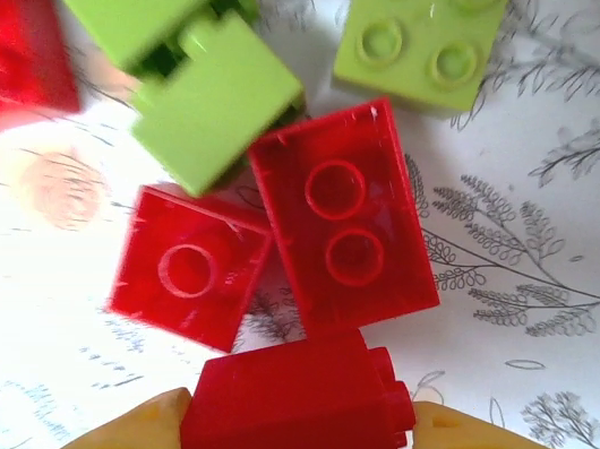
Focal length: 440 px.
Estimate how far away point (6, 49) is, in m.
0.097
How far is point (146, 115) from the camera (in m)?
0.087
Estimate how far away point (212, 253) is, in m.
0.100
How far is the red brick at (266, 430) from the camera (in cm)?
7.7
